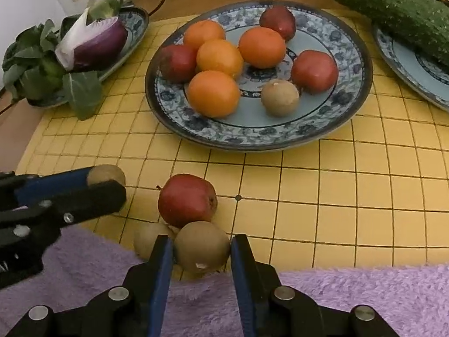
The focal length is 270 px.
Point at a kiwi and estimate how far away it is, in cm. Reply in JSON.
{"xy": [201, 245], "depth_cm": 11.6}
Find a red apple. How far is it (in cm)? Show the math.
Pixel: (186, 198)
Edges: (158, 206), (215, 192)
Apparent size = √((215 − 158)² + (206 − 192)²) = 59 px
True size ≈ 3.1 cm
Depth = focal length × true size / apparent size = 270 × 3.1 / 59 = 14.2 cm
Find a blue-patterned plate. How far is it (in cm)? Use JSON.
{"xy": [250, 129], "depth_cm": 16.8}
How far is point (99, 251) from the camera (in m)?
0.155
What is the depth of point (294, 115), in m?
0.164
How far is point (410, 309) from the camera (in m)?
0.091
